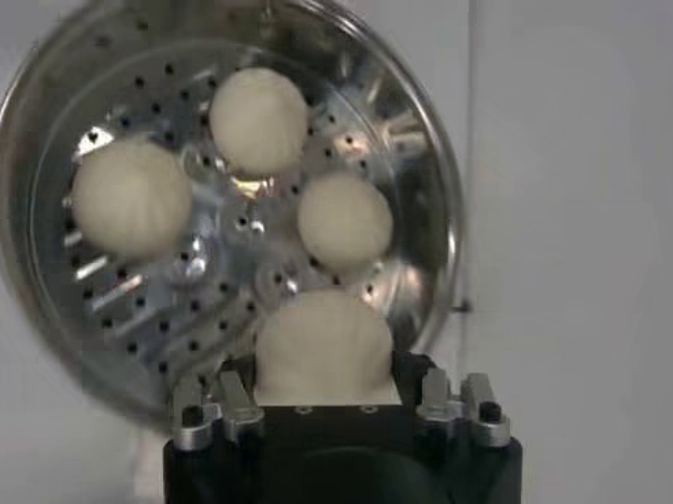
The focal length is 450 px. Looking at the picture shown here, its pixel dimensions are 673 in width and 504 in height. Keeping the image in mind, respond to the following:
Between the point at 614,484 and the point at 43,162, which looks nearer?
the point at 43,162

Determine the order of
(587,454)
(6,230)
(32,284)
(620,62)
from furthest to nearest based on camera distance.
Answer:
(620,62) → (587,454) → (32,284) → (6,230)

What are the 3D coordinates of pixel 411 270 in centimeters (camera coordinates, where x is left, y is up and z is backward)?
(-5.6, -1.4, -34.7)

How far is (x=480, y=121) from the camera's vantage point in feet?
2.118

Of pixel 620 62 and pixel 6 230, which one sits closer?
pixel 6 230

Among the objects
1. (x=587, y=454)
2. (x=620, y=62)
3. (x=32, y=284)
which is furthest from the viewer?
(x=620, y=62)

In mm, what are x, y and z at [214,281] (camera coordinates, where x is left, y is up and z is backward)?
(89, -21, -322)

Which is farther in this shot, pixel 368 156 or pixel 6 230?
pixel 368 156

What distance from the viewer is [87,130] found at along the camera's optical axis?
30.3 cm

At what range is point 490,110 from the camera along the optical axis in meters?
0.642

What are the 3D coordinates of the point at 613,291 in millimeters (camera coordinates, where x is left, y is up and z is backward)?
(-256, -36, -434)

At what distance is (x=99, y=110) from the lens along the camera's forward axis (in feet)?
1.007

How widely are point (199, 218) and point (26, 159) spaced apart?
0.371 ft

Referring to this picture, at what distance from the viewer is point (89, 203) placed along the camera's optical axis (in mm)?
262

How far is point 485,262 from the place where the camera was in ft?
1.941

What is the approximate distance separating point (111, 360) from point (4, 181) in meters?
0.125

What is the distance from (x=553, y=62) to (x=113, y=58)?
490 mm

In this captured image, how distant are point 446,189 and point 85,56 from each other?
260 millimetres

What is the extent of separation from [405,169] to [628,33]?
30.3 centimetres

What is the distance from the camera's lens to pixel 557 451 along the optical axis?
450mm

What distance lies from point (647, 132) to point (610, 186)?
5.6 centimetres

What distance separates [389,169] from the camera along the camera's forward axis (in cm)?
37.2

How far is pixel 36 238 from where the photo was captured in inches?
10.58
